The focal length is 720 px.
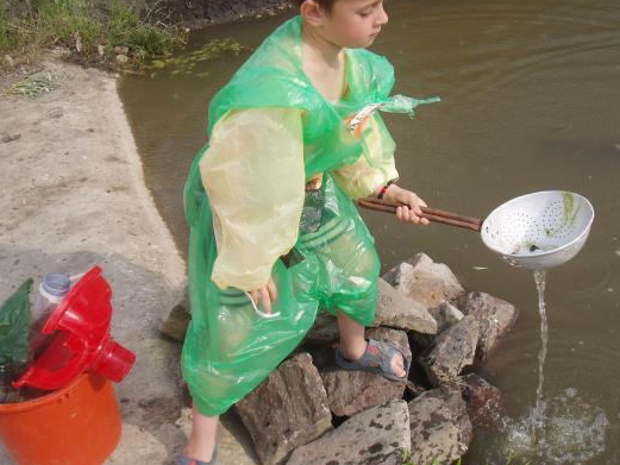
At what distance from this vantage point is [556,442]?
267 centimetres

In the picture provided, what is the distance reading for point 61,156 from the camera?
15.3ft

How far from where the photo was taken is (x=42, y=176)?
14.6 ft

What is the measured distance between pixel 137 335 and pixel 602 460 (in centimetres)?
189

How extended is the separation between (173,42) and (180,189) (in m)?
2.59

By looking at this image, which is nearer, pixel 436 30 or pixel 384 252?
pixel 384 252

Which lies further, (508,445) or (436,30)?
(436,30)

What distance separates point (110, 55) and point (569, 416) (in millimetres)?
5050

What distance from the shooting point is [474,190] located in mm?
4145

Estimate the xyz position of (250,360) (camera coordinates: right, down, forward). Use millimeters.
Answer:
(-191, 414, 2339)

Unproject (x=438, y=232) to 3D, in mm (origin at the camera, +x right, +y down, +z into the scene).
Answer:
(697, 0, 3902)

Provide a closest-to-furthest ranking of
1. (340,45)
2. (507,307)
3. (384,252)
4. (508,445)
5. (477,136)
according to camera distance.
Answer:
(340,45), (508,445), (507,307), (384,252), (477,136)

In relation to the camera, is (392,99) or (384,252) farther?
(384,252)

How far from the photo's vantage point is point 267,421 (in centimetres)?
256

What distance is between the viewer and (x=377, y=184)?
2.58 metres

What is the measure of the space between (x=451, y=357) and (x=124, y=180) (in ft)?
8.06

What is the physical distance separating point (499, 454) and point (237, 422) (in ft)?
3.22

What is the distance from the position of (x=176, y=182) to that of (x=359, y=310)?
7.74ft

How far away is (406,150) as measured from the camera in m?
4.61

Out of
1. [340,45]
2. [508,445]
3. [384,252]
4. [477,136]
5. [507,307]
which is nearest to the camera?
[340,45]

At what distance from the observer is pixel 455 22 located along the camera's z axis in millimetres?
6397

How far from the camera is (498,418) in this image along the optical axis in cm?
281

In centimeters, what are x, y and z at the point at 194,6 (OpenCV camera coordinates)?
(-116, -227, 731)
